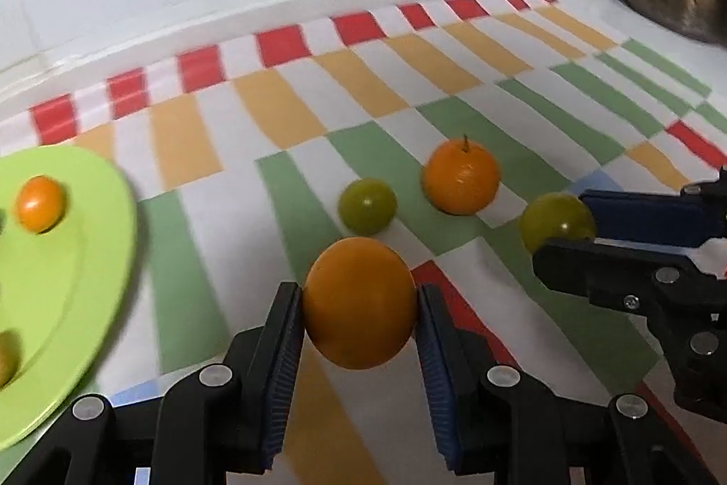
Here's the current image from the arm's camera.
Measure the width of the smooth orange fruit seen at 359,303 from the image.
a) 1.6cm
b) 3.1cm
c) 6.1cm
b
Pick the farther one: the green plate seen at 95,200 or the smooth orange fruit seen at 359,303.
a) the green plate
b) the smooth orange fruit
a
